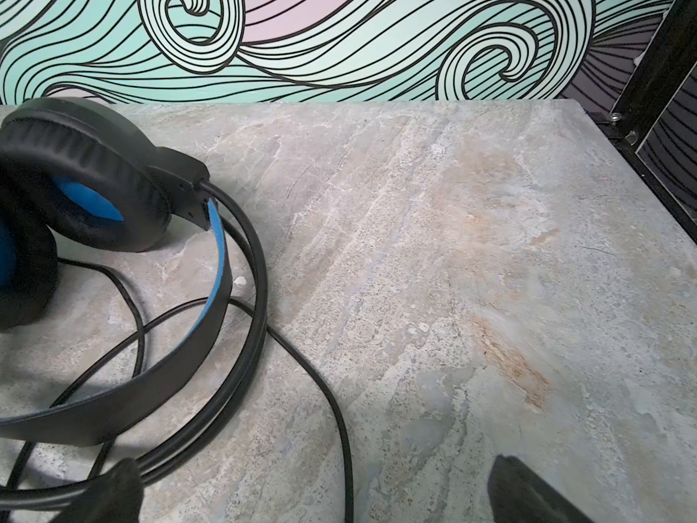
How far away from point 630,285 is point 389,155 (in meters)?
0.202

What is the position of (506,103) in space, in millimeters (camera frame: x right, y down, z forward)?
(167, -158, 406)

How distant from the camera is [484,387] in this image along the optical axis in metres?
0.195

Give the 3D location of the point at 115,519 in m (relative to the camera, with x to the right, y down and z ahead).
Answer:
(-0.055, 0.057, 0.076)

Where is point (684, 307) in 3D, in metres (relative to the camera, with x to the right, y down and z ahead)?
(0.203, 0.027, 0.236)

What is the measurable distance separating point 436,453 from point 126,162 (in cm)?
22.4

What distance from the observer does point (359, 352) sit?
0.676 ft

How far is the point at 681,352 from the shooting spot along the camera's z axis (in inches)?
8.48

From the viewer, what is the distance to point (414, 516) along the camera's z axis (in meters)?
0.155

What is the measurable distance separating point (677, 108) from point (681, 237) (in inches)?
7.25

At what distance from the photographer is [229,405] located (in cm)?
16.0

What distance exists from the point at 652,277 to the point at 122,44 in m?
0.533

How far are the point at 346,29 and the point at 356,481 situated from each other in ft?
1.285

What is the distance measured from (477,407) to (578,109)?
349 millimetres

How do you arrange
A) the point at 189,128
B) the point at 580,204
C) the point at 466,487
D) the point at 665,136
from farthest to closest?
1. the point at 665,136
2. the point at 189,128
3. the point at 580,204
4. the point at 466,487

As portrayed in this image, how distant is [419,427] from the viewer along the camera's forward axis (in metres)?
0.180

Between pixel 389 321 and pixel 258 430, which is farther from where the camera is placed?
pixel 389 321

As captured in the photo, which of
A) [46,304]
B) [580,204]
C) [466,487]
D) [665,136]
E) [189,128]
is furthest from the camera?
[665,136]

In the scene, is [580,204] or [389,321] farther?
[580,204]

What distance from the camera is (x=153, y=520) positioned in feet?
0.480

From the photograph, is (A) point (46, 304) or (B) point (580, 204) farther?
(B) point (580, 204)

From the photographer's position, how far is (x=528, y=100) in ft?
1.349

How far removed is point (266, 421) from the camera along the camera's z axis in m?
0.178
